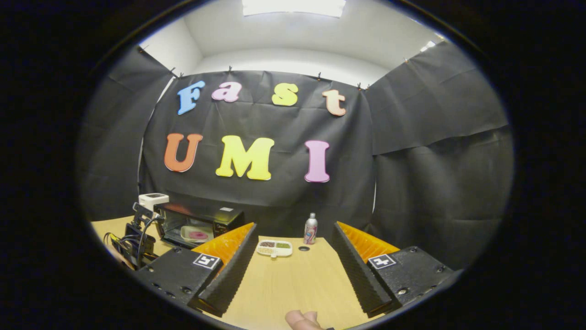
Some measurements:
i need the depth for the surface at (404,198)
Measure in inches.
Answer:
Estimated at 25.4 inches.
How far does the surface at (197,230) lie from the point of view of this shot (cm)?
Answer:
It's about 49.8 centimeters away.
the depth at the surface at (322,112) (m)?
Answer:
It's roughly 0.964 meters from the lens.
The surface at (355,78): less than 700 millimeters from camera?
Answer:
No
